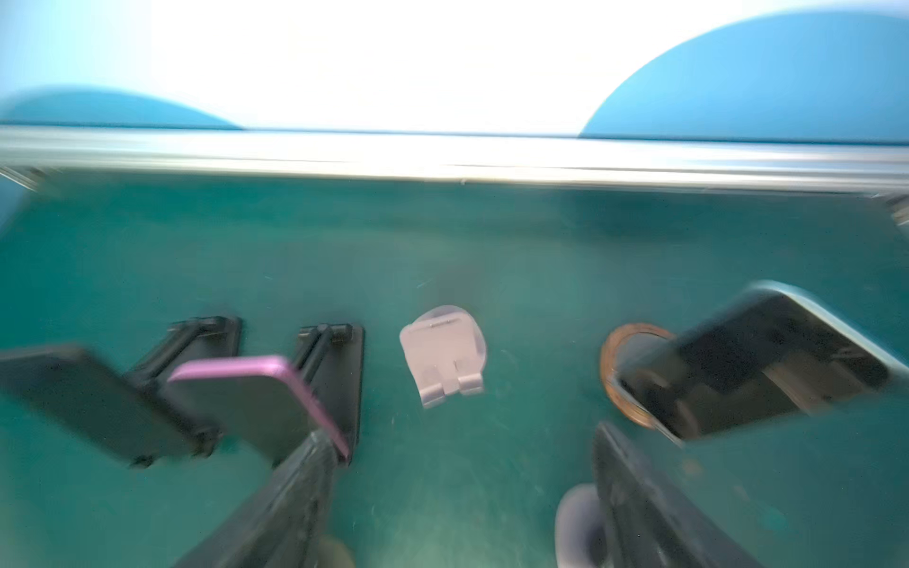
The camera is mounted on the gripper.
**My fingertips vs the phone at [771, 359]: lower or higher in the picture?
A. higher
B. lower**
B

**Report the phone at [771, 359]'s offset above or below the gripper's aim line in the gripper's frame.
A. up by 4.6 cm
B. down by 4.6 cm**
B

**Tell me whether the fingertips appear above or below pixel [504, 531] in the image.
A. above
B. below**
A

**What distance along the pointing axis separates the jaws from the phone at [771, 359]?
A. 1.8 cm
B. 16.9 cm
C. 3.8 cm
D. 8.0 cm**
D

